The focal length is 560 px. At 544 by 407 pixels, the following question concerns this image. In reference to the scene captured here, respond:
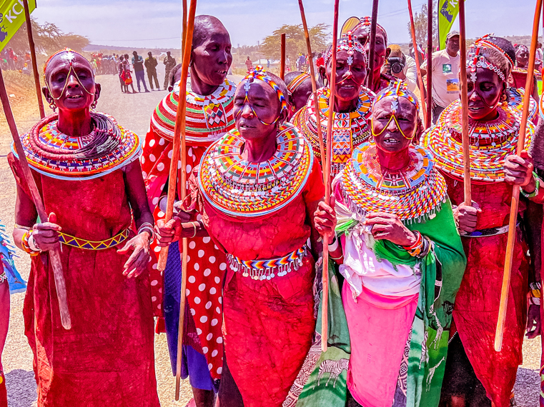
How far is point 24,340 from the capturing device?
5.21 m

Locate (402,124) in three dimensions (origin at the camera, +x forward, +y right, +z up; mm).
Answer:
(2488, 589, 355)

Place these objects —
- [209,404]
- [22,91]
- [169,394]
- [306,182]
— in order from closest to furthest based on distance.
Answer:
[306,182] < [209,404] < [169,394] < [22,91]

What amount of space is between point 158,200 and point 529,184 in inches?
80.5

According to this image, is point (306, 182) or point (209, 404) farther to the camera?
point (209, 404)

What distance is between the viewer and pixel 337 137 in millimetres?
3697

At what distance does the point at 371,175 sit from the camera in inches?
106

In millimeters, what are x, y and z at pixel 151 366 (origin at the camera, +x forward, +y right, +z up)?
(3114, -651, -891)

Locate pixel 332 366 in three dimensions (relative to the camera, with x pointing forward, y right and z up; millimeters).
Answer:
(2909, 319, -852)

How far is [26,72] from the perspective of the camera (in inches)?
1689

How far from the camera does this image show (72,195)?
2.79 metres

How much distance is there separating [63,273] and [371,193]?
156 cm

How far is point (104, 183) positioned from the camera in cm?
282

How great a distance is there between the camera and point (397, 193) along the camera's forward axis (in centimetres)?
260

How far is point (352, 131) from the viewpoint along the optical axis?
373 cm

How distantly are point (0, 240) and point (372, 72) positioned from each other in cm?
254

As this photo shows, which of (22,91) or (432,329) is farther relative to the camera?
(22,91)

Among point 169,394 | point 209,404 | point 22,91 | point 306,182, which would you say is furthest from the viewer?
point 22,91

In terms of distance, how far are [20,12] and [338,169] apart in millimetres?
2587

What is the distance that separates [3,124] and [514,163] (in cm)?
2097

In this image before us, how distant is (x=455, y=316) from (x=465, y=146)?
97cm

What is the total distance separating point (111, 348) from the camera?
2.99 metres

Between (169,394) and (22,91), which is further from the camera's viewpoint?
(22,91)
